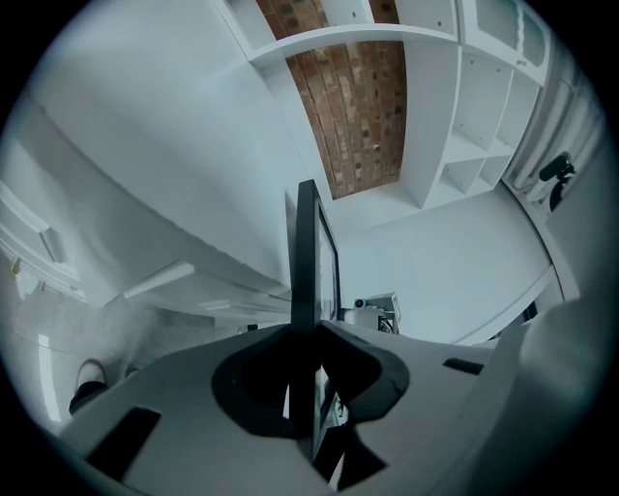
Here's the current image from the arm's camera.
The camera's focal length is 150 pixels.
The distance between the lens and the spot at (400,308) is 76.7 centimeters.
Comparing the spot at (393,174) with the spot at (357,307), the object at greater depth is the spot at (393,174).
The spot at (350,251) has a depth from the camera of 101.9 centimeters.
The spot at (357,307) and the spot at (339,157) sit about 71.7 centimeters from each other.
